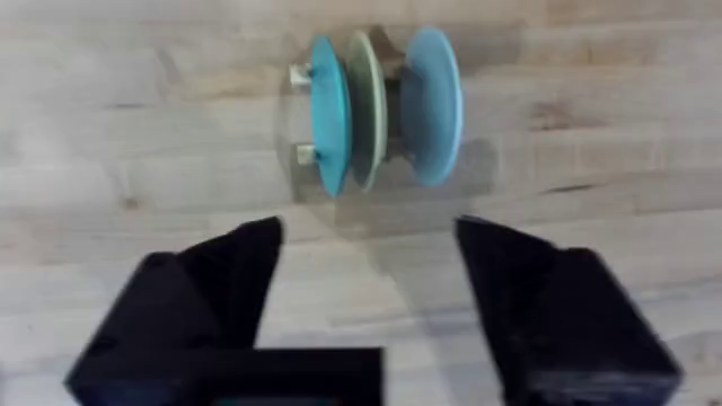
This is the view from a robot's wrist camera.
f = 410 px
How far does the camera sit from the point at (424,87)?

299 mm

What distance separates the point at (227,94) from the camera?

352 mm

Report the depth value at the point at (124,254).

376 mm

Could you tell me how far apart the point at (124,254) and the point at (680,71) really are?

538 mm

